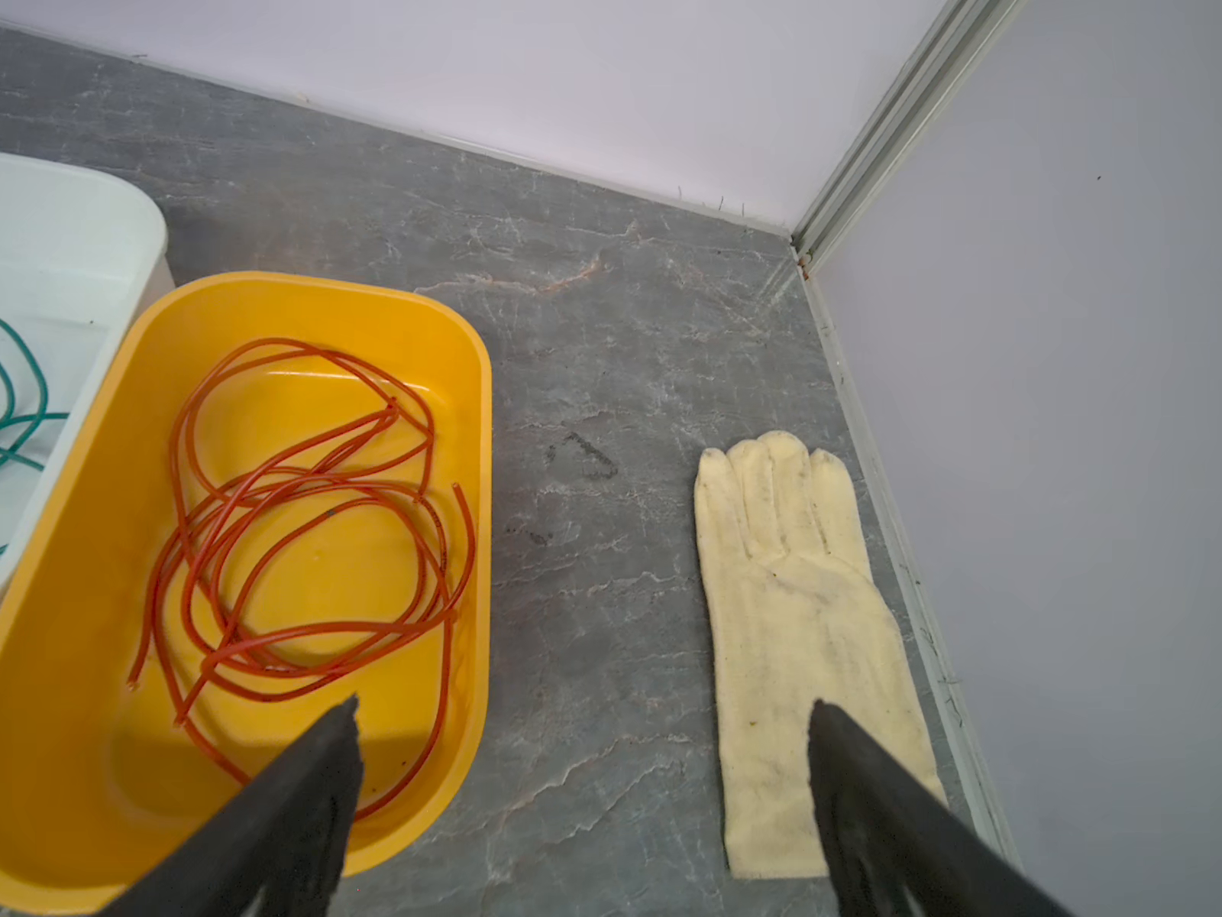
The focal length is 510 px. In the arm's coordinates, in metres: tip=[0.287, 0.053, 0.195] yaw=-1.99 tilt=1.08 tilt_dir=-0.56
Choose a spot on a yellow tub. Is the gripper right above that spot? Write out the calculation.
Yellow tub: at (72, 788)
Spot straight below the gripper: (483, 782)
Error right in the picture ~ -0.148 m
Error up in the picture ~ -0.002 m
Picture right, in the arm's axes = (cos(yaw), sin(yaw)) = (cos(-1.99), sin(-1.99)) = (-0.407, -0.913)
Picture up, in the arm's axes = (-sin(yaw), cos(yaw)) = (0.913, -0.407)
Move = error right * picture right + error up * picture up = -0.148 * (-0.407, -0.913) + (-0.002) * (0.913, -0.407) = (0.058, 0.136) m
Goal = tip + move = (0.287, 0.053) + (0.058, 0.136) = (0.345, 0.189) m
Length of the move = sqrt(0.058**2 + 0.136**2) = 0.148 m
Lined up (within 0.02 m)? 0.148 >= 0.02, so no
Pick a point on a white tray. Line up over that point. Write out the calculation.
White tray: at (37, 240)
Spot straight below the gripper: (483, 782)
Error right in the picture ~ -0.274 m
Error up in the picture ~ 0.240 m
Picture right, in the arm's axes = (cos(yaw), sin(yaw)) = (cos(-1.99), sin(-1.99)) = (-0.407, -0.913)
Picture up, in the arm's axes = (-sin(yaw), cos(yaw)) = (0.913, -0.407)
Move = error right * picture right + error up * picture up = -0.274 * (-0.407, -0.913) + 0.240 * (0.913, -0.407) = (0.331, 0.152) m
Goal = tip + move = (0.287, 0.053) + (0.331, 0.152) = (0.618, 0.205) m
Length of the move = sqrt(0.331**2 + 0.152**2) = 0.364 m
Lined up already (within 0.02 m)? 0.364 >= 0.02, so no
